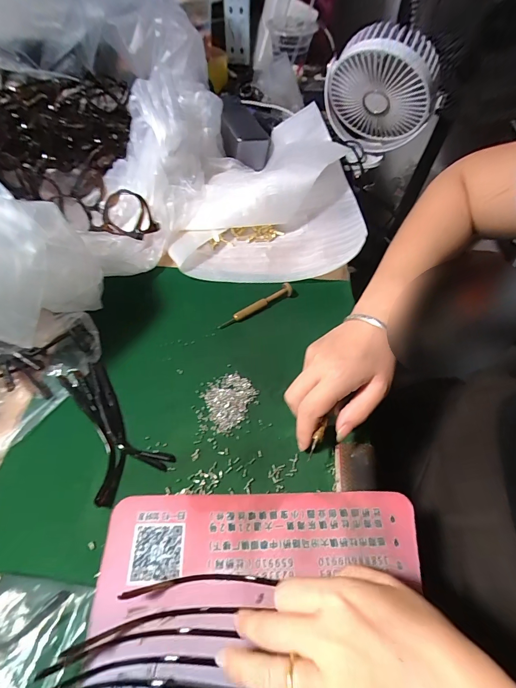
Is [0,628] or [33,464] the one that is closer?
[0,628]

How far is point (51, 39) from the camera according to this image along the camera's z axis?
0.503 meters

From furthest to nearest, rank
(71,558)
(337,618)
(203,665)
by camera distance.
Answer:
1. (71,558)
2. (203,665)
3. (337,618)

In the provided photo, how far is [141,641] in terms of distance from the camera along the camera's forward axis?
0.229 metres

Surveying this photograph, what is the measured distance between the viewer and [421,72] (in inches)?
17.68

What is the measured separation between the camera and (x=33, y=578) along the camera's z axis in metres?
0.247

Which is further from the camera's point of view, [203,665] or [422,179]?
[422,179]

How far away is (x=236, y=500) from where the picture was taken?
27.5cm

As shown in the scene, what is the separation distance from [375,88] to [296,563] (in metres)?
0.592

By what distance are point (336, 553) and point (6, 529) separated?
252mm

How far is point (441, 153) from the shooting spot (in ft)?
3.217

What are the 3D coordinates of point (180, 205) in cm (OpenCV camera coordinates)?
(-9.6, -17.1, 42.6)

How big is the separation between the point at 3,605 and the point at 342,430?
0.887ft

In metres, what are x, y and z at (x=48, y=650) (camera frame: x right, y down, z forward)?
(-0.136, 0.199, 0.224)

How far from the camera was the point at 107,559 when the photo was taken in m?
0.256

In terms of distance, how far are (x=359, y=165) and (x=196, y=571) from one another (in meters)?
0.587

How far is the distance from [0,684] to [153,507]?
0.128 m

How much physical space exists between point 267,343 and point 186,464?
144 mm

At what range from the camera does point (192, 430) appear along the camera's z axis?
1.021 ft

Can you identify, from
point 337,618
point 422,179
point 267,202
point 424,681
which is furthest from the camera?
point 422,179

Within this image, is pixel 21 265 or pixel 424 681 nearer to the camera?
pixel 424 681

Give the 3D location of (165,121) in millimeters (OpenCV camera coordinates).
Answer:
(-110, -263, 409)

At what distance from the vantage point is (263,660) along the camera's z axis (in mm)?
184
